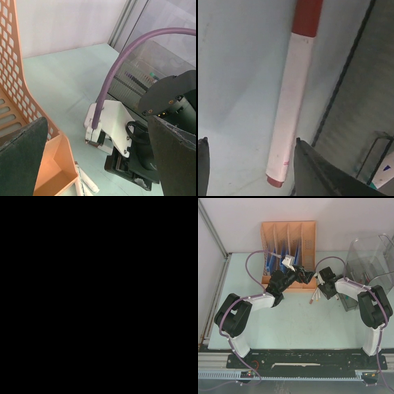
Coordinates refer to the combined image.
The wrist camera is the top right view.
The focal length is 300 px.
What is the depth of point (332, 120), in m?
0.174
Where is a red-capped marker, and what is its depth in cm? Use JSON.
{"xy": [294, 84], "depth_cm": 16.0}
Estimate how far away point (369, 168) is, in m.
0.138
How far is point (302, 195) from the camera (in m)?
0.122
